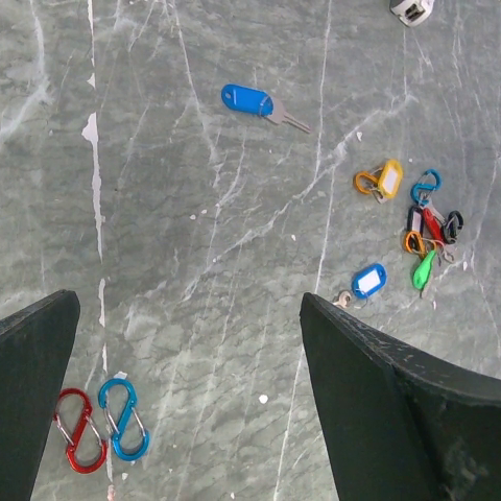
Which side is the blue-tagged key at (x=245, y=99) on compared to the green tag in the image, right or left?
A. right B. left
B
The blue carabiner clip at (x=118, y=427) is where the green tag needs to go. Does it have to move closer to the camera or farther from the camera?
A. farther B. closer
B
which direction does the red carabiner clip at (x=86, y=414) need to go to line up with the gripper, right or left as seen in the picture?
A. right B. left
A
